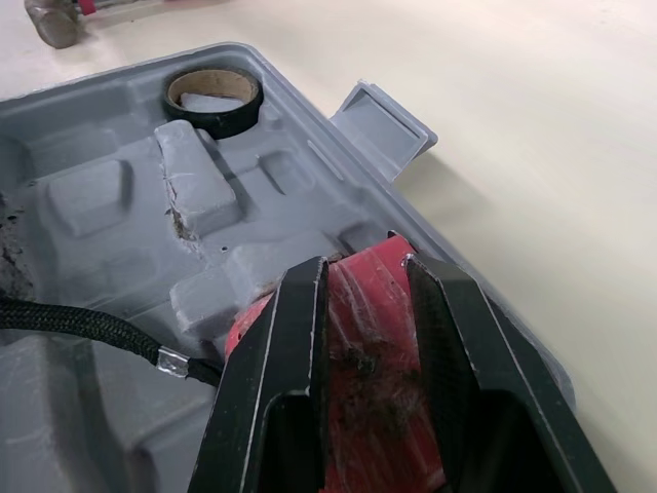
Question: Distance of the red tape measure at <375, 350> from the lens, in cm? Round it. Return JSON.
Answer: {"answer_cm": 9}

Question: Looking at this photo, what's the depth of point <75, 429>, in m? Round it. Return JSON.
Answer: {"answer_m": 0.09}

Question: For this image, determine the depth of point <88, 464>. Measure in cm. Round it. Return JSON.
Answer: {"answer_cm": 9}

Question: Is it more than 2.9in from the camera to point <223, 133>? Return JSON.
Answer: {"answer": true}

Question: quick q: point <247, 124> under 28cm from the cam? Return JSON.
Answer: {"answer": true}

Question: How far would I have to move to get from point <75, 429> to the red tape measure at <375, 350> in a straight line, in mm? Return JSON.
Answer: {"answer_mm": 72}

